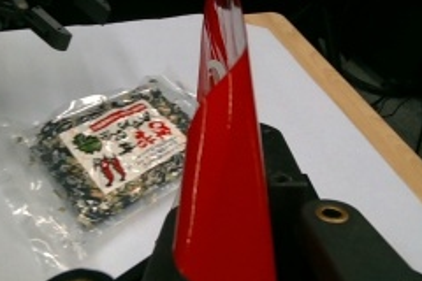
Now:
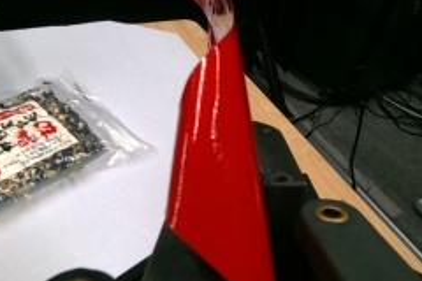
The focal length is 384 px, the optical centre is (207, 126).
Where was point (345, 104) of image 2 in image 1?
[410, 96]
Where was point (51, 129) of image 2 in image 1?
[165, 130]
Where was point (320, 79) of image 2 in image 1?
[385, 69]
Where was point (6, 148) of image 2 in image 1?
[127, 149]
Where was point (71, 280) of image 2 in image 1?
on the gripper
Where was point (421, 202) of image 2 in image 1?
out of view
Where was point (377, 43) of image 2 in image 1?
out of view
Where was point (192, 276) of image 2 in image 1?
on the gripper
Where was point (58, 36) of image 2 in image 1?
[154, 30]
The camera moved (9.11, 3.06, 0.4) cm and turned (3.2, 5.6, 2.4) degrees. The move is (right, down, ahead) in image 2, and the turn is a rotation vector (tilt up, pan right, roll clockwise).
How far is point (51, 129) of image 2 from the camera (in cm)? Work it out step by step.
Same point in image 1: (165, 130)
Lens distortion: small
Without the rotation = (165, 130) rotated by (-3.2, -5.6, -2.4) degrees = (127, 154)
Parallax in x = 127 − 51 = 76 px
Pixels from centre = 127 − 207 = -80 px
Depth = (focal length × move right − pixels from centre × move ahead) / parallax = (384 × 9.11 − (-80) × 0.4) / 76 = (3498.24 − (-32)) / 76 = 3530.24 / 76 = 46.5 cm
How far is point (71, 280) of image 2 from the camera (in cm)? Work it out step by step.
Same point in image 1: it moves with the camera, so can't triangulate
Depth ≈ 6.0 cm
